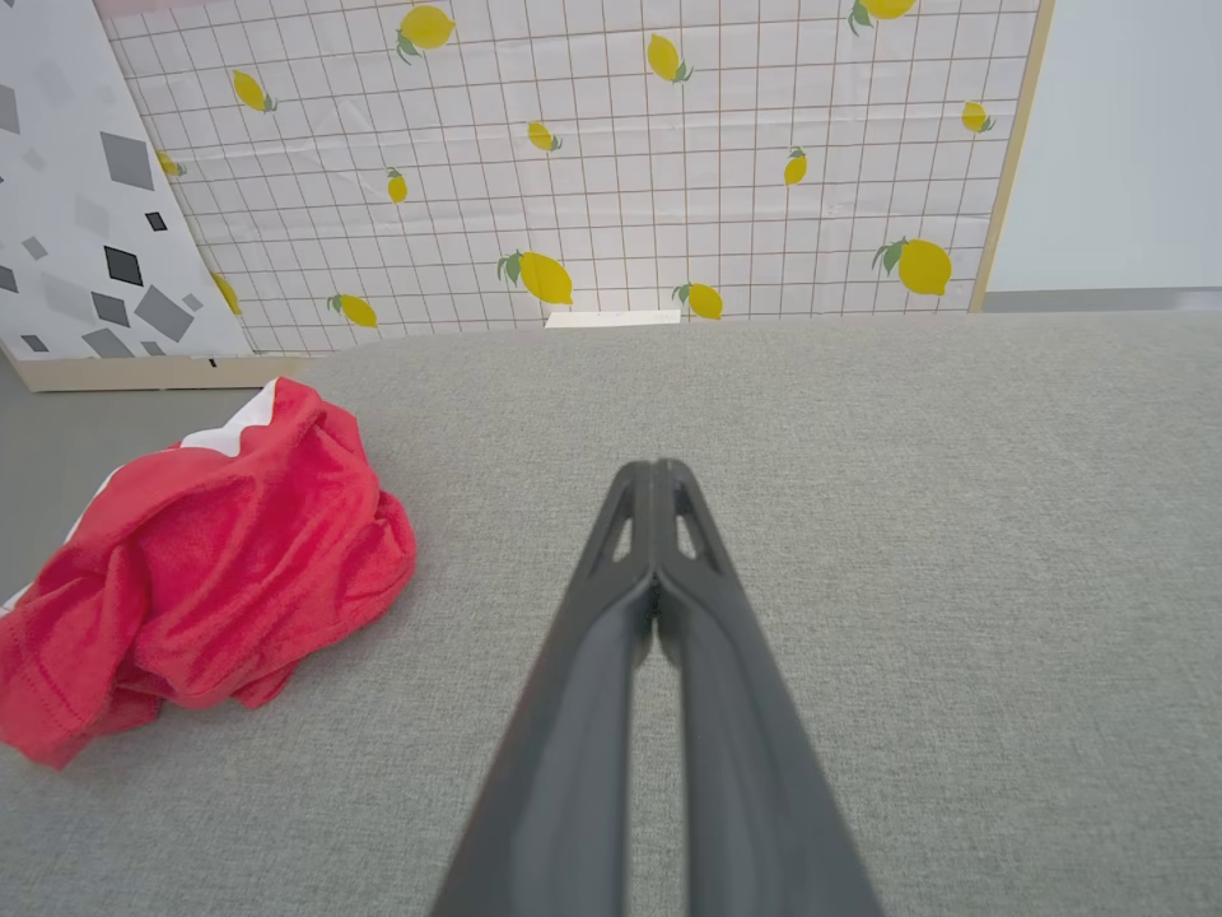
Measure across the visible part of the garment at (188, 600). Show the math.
Actual size ≈ 11.5 cm
Edge pixels: (115, 471), (249, 707)
Size in the image = √((249 − 115)² + (707 − 471)²) = 271 px
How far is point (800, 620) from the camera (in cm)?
25.6
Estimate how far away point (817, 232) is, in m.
0.908
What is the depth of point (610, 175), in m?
0.890
